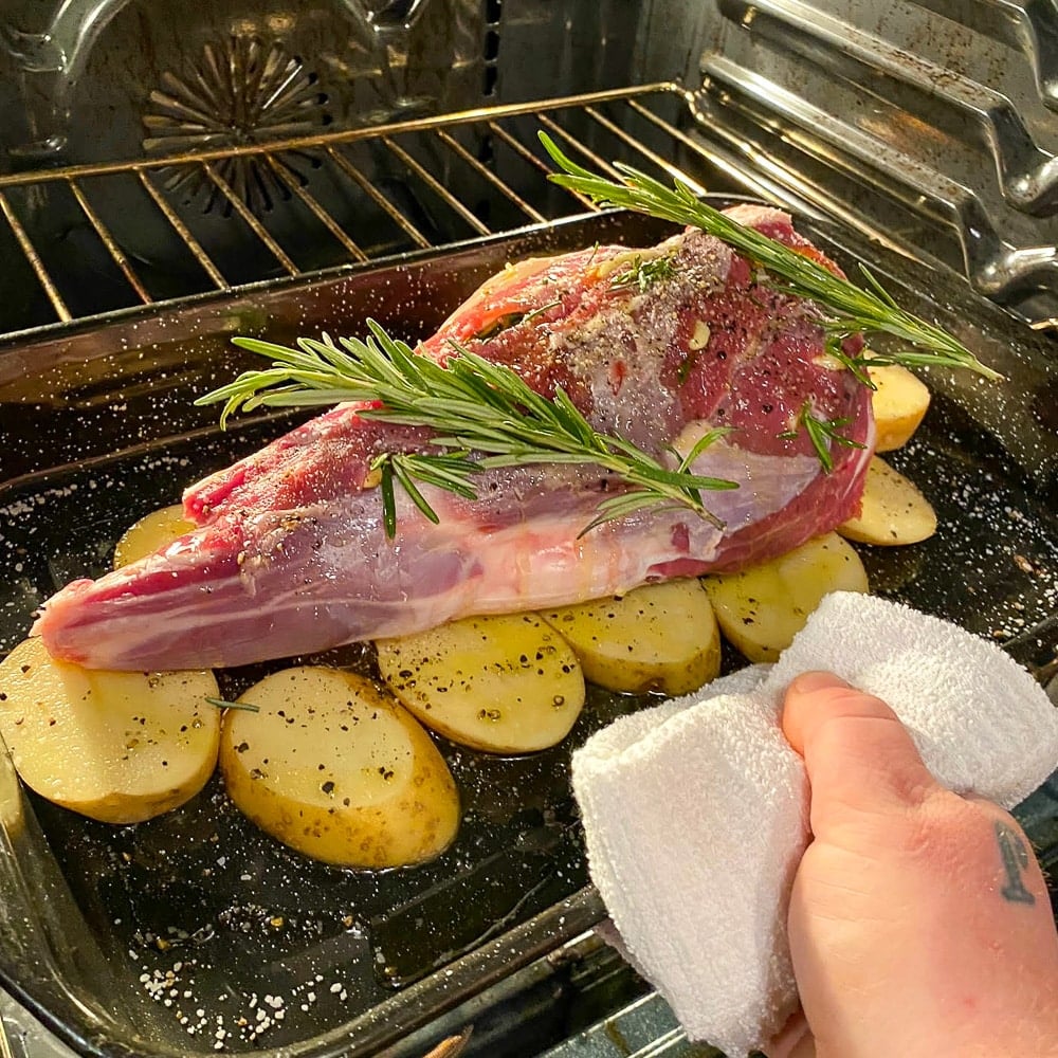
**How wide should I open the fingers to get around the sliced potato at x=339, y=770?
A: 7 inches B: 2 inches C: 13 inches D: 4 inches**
B

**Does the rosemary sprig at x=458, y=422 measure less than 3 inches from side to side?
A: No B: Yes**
B

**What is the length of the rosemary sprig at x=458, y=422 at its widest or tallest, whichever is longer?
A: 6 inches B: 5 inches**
A

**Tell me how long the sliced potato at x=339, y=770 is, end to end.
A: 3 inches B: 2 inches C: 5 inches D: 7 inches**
A

